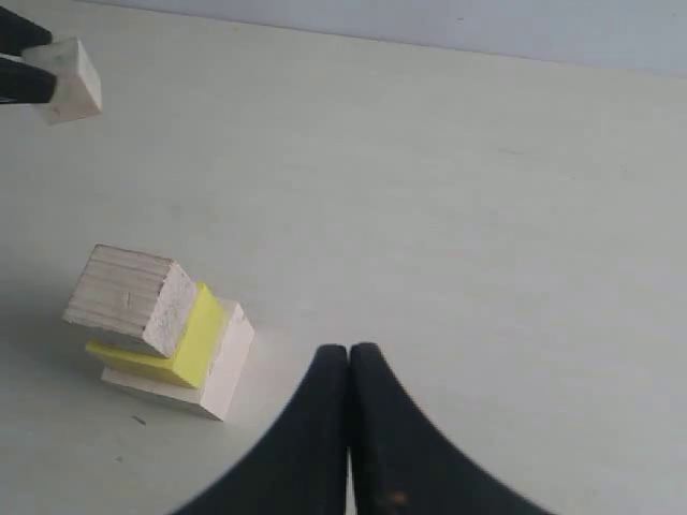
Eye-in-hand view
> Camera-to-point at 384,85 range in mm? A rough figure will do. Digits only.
622
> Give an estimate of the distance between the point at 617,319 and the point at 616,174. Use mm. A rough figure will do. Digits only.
162
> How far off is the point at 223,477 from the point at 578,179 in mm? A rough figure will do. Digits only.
556
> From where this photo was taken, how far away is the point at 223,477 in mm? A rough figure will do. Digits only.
70
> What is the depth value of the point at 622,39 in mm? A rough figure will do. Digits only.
584
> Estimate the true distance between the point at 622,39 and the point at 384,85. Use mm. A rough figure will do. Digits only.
261
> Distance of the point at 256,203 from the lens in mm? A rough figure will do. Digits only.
549
